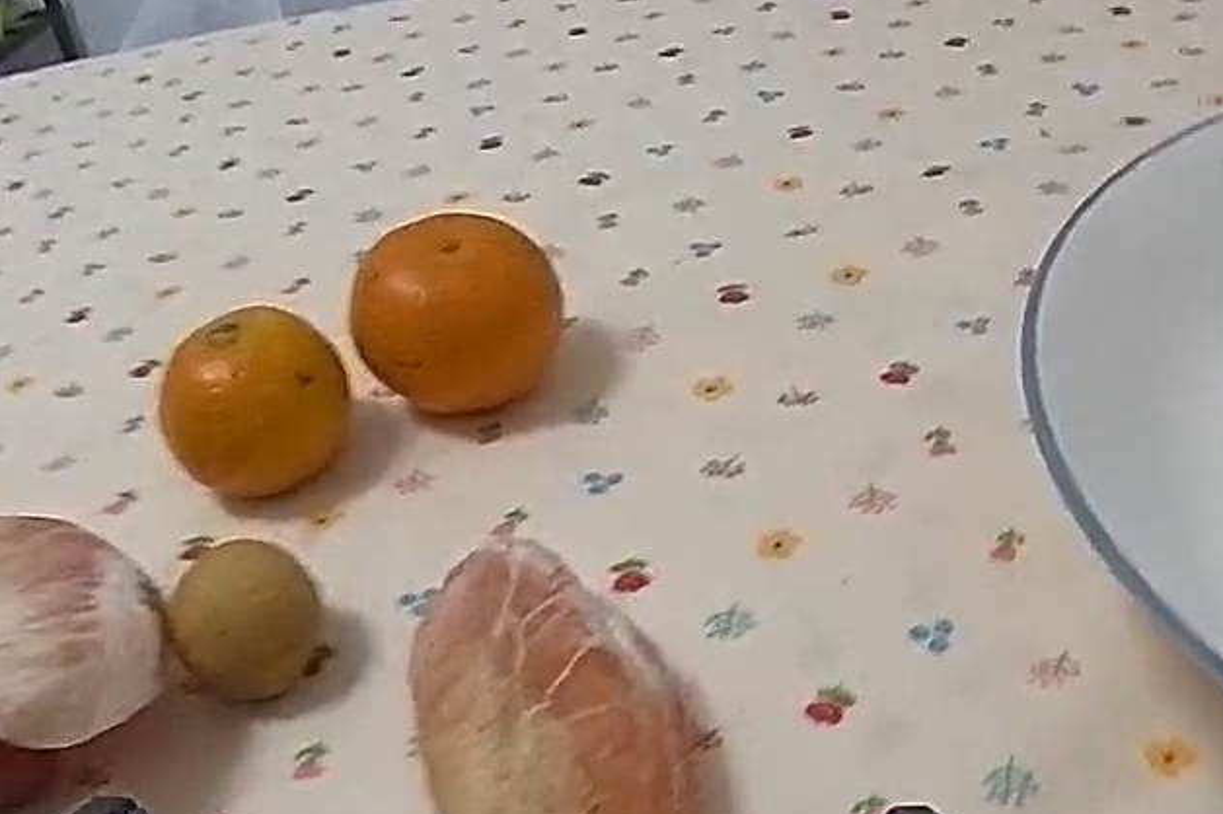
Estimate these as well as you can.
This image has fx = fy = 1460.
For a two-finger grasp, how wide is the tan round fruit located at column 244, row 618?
2.6 centimeters
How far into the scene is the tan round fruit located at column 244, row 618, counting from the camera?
23.7 centimeters
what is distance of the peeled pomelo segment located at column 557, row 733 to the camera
20.1 centimeters
